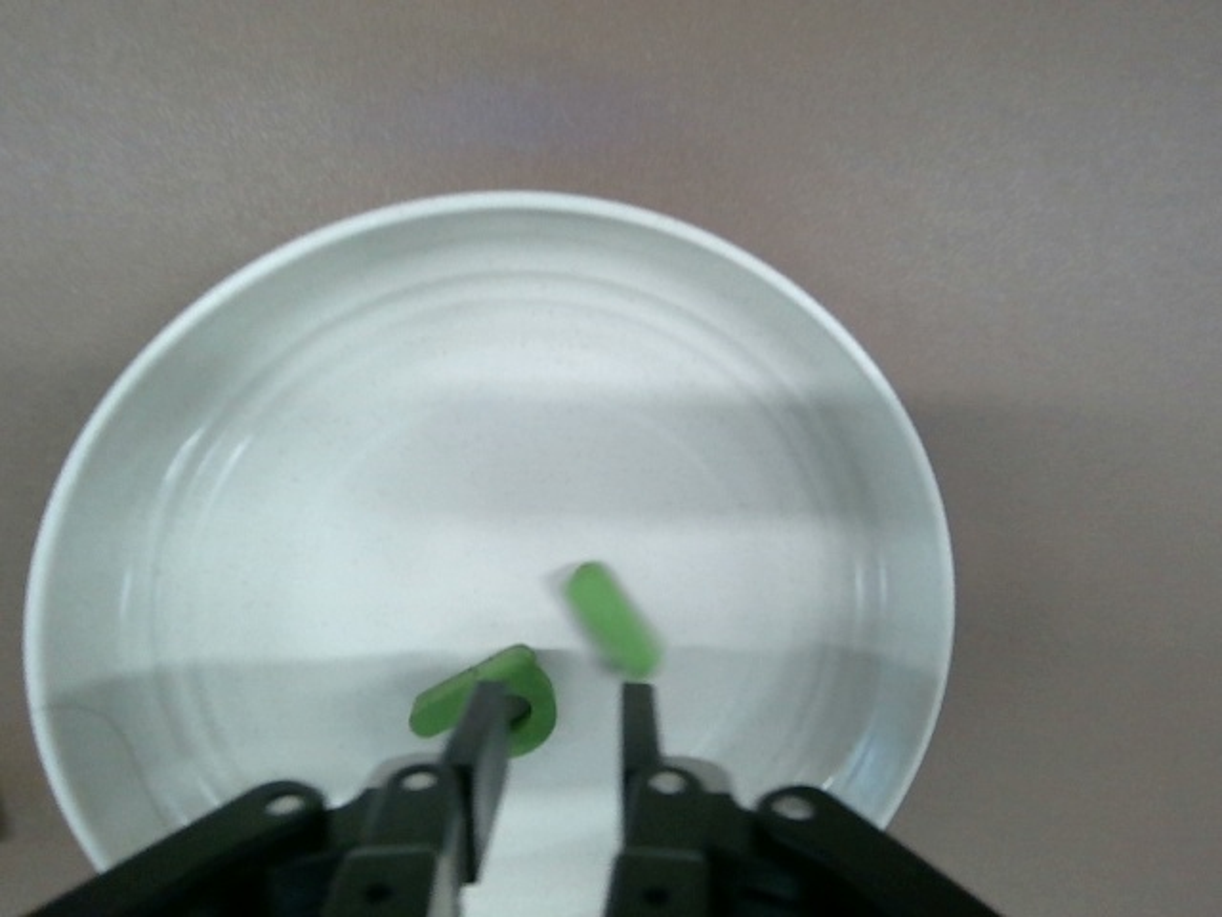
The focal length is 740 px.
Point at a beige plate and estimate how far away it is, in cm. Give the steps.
Position in the image: (230, 383)
Edge pixels: (33, 554), (949, 554)
Size in the image = 949 − 33 = 916 px
True size ≈ 19.6 cm
Distance from the camera = focal length × true size ÷ size in the image = 740 × 19.6 ÷ 916 = 15.8 cm
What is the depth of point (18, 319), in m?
0.157
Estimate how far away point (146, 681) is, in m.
0.161
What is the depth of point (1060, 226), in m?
0.187
